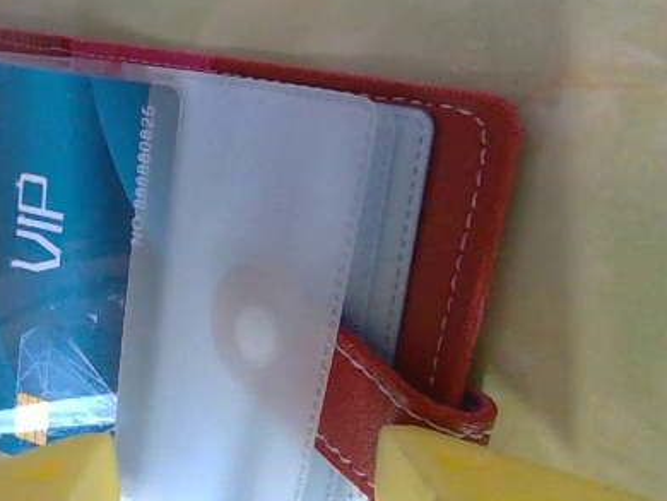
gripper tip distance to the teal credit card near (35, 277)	6.8 cm.
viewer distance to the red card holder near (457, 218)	8.9 cm.
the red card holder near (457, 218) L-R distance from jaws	Right by 2.8 cm.
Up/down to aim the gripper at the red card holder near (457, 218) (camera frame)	Up.
